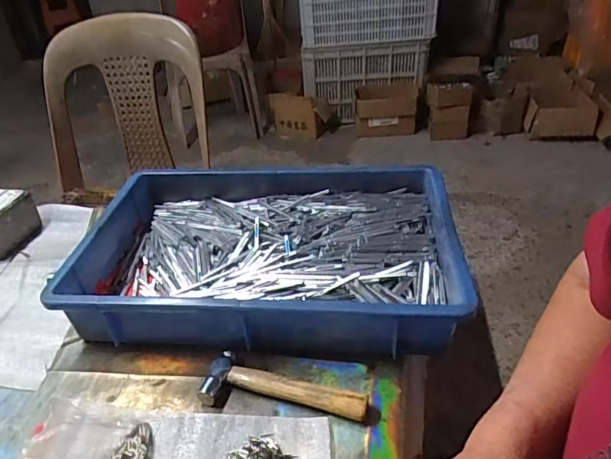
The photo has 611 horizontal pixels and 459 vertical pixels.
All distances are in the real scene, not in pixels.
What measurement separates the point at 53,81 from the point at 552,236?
133.2cm

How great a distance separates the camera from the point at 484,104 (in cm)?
182.9

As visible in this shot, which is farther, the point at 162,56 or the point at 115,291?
the point at 162,56

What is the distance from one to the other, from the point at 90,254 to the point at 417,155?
1499mm

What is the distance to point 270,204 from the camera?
2.151ft

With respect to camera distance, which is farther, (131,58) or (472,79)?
(472,79)

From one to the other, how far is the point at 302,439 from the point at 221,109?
2.102 m

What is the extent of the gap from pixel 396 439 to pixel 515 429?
15.4 cm

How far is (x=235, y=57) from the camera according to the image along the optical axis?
1845 mm

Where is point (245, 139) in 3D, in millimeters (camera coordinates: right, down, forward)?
(-260, -379, 2035)

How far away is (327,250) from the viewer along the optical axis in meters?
0.558

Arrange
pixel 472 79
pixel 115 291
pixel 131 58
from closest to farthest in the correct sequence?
1. pixel 115 291
2. pixel 131 58
3. pixel 472 79

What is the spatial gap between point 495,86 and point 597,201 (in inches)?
25.17

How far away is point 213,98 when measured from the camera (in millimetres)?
2315

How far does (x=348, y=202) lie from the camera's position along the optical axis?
634 millimetres

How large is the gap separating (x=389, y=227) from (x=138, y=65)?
26.45 inches

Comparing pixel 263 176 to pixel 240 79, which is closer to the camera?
pixel 263 176

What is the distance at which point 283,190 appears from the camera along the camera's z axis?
660 millimetres

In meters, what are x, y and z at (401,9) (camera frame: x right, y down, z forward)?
(0.324, -0.751, 1.707)

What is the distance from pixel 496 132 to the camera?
1.825 m

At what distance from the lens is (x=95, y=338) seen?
506 mm

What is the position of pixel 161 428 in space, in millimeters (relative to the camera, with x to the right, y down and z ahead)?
(-133, 183, 419)

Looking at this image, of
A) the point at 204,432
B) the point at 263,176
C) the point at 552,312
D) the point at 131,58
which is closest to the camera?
the point at 552,312
